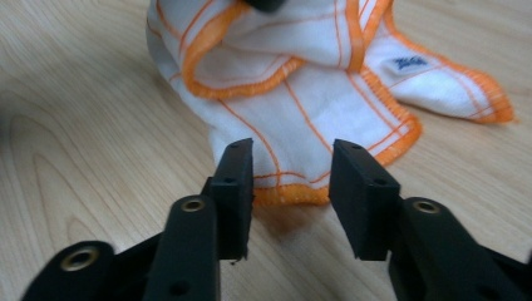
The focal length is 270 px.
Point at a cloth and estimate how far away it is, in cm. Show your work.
Position in the image: (292, 77)
Opposite edges: (185, 102), (508, 102)
Size in the image = 508 - 185 = 323 px
Actual size ~ 16.6 cm
Depth = focal length * actual size / size in the image = 270 * 16.6 / 323 = 13.9 cm
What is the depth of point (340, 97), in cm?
14.8
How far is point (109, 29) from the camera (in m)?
0.21
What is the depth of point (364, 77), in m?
0.15
